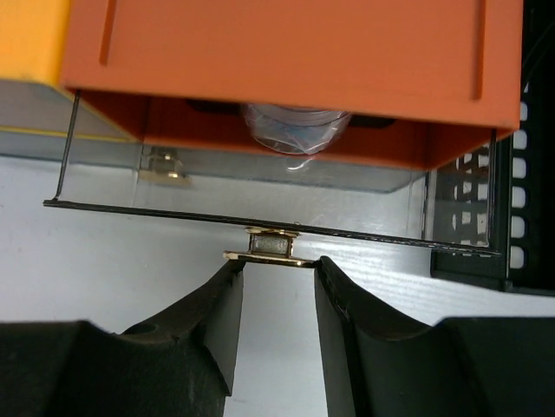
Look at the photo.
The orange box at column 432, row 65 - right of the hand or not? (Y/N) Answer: Y
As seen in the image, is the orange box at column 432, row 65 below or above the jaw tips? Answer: above
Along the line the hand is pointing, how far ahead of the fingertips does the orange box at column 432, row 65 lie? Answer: 3.5 cm
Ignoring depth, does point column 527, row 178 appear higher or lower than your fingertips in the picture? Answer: higher
